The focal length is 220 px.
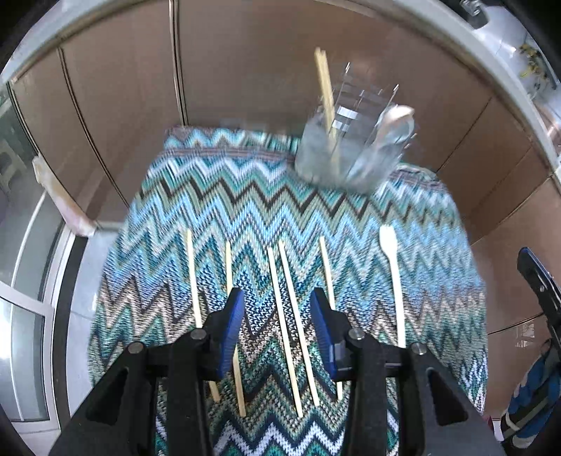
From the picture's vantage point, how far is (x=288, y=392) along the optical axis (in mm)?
179

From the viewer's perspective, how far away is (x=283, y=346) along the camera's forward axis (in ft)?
0.663

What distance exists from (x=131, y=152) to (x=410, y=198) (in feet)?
1.903

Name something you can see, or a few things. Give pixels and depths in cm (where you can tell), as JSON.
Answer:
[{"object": "clear holder", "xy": [344, 154]}, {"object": "white plastic fork", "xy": [393, 277], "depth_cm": 25.4}, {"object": "spoon", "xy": [394, 121], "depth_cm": 21.8}, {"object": "zigzag-knit cloth", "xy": [245, 207], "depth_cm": 27.3}]

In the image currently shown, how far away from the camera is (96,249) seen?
664 mm

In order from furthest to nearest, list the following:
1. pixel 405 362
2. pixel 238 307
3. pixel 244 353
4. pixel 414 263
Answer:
pixel 414 263, pixel 244 353, pixel 238 307, pixel 405 362

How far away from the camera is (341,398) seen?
0.585ft

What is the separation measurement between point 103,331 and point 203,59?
1.260 ft

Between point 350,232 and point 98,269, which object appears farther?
point 98,269

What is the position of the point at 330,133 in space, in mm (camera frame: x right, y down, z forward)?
(64, -126, 237)

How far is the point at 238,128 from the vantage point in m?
0.348

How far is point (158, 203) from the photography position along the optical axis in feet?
0.842

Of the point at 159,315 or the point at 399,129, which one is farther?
the point at 399,129

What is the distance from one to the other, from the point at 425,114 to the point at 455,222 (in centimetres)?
22.1

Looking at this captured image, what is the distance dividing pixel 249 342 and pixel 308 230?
15.1 centimetres

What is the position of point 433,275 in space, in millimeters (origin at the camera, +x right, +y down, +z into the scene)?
(239, 60, 265)

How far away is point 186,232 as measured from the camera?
0.243 metres

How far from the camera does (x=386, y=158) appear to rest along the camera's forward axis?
0.813ft
